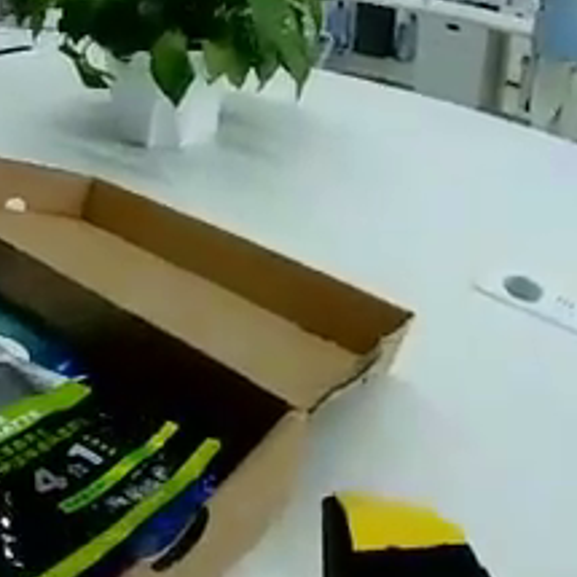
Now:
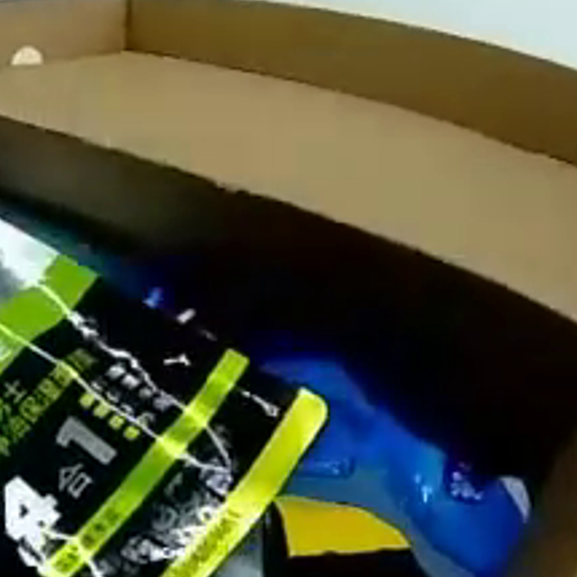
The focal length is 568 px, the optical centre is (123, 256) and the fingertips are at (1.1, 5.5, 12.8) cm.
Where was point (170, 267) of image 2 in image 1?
[73, 347]
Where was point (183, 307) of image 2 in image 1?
[81, 372]
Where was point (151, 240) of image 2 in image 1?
[67, 330]
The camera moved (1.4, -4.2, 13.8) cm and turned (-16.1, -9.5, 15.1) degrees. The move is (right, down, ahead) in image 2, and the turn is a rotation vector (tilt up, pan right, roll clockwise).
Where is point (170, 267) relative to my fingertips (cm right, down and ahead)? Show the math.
In image 1: (73, 347)
Lens distortion: small
Without the rotation = (73, 347) rotated by (16.1, 9.5, -15.1) degrees = (171, 185)
Parallax in y = 185 − 267 = -82 px
Pixels from centre = 185 − 256 = -71 px
Depth = (focal length × move down − pixels from centre × move ahead) ÷ parallax = (568 × (-4.2) − (-71) × 13.8) ÷ (-82) = (-2385.6 − (-979.8)) ÷ (-82) = -1405.8 ÷ (-82) = 17.1 cm
Right of the camera = (x − centre x) × depth ÷ focal length = (170 − 123) × 17.1 ÷ 568 = 1.4 cm
Down from the camera = (y − centre y) × depth ÷ focal length = (267 − 256) × 17.1 ÷ 568 = 0.3 cm
From the fingertips = (right, down, depth) − fingertips = (1.4, 0.3, 17.1) − (1.1, 5.5, 12.8) = (0.3, -5.2, 4.3) cm
Between the fingers? no
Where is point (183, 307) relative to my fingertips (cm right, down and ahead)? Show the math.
In image 1: (81, 372)
Lens distortion: small
Without the rotation = (81, 372) rotated by (16.1, 9.5, -15.1) degrees = (185, 207)
Parallax in y = 207 − 307 = -100 px
Pixels from centre = 207 − 256 = -49 px
Depth = (focal length × move down − pixels from centre × move ahead) ÷ parallax = (568 × (-4.2) − (-49) × 13.8) ÷ (-100) = (-2385.6 − (-676.2)) ÷ (-100) = -1709.4 ÷ (-100) = 17.1 cm
Right of the camera = (x − centre x) × depth ÷ focal length = (183 − 123) × 17.1 ÷ 568 = 1.8 cm
Down from the camera = (y − centre y) × depth ÷ focal length = (307 − 256) × 17.1 ÷ 568 = 1.5 cm
From the fingertips = (right, down, depth) − fingertips = (1.8, 1.5, 17.1) − (1.1, 5.5, 12.8) = (0.7, -4.0, 4.3) cm
Between the fingers? no
